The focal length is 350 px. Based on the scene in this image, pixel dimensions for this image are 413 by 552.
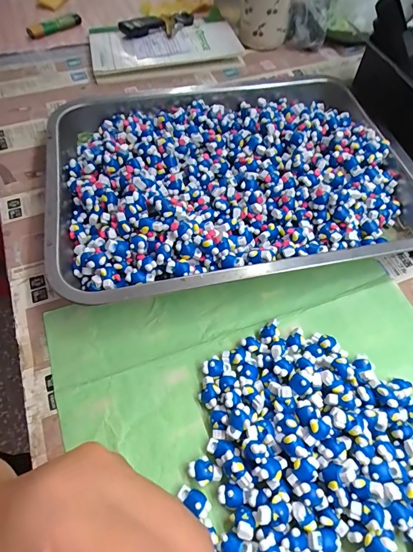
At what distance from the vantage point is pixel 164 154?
341mm

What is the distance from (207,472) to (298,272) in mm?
182

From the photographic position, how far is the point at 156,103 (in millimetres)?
407

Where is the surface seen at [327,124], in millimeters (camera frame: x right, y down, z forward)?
(125, -156, 366)

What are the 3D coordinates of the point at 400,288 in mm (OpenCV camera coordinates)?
(174, 11, 318)

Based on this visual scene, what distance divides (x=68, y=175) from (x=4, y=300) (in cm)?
100.6

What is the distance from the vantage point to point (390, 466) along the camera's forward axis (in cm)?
22.2

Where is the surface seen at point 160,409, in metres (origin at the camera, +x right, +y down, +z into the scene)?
(-0.033, 0.097, 0.257)

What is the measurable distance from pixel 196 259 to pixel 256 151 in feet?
0.452

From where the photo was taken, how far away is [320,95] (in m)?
0.425

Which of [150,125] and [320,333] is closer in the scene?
[320,333]

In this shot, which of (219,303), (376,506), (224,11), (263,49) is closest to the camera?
(376,506)

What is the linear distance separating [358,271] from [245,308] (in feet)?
0.378

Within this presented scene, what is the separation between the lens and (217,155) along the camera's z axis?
1.174 feet

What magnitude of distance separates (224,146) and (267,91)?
128 millimetres

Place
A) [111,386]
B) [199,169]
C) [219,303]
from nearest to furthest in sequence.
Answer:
1. [111,386]
2. [219,303]
3. [199,169]

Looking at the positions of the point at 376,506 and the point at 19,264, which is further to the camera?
the point at 19,264

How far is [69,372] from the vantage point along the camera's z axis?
271 millimetres

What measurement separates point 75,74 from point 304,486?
517mm

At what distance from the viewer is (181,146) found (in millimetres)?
343

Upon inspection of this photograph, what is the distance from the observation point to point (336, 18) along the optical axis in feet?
1.564

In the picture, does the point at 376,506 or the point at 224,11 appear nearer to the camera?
the point at 376,506

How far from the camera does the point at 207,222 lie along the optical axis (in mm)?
306
